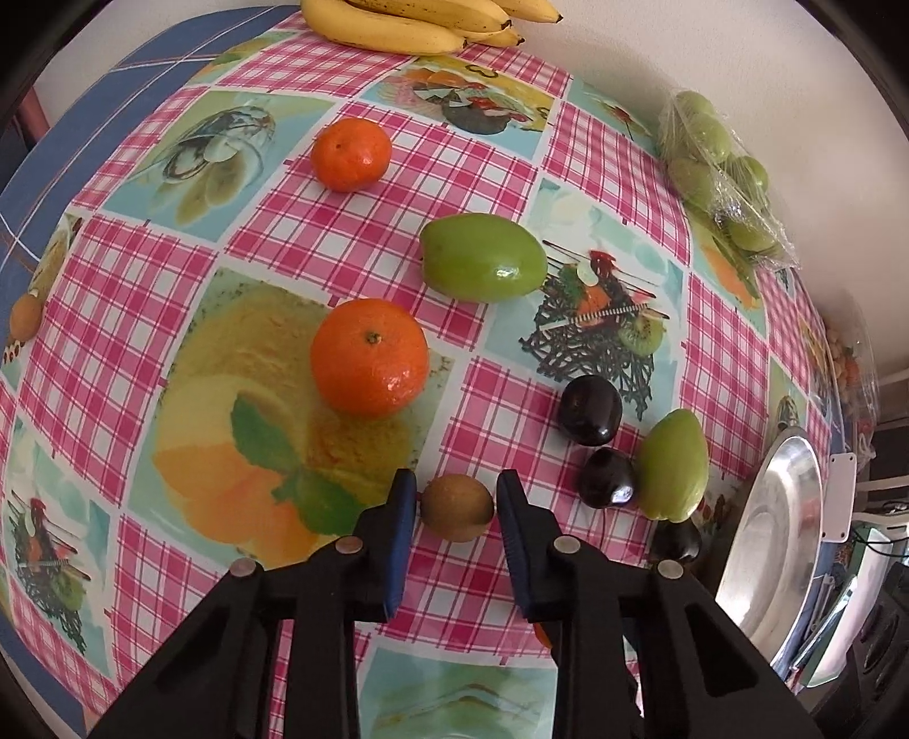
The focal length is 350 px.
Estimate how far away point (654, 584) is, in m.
0.06
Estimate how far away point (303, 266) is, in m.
0.13
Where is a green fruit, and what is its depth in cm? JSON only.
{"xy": [478, 257], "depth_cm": 12.1}
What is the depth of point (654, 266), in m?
0.18
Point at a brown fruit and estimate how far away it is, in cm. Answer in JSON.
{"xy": [455, 506], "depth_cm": 11.3}
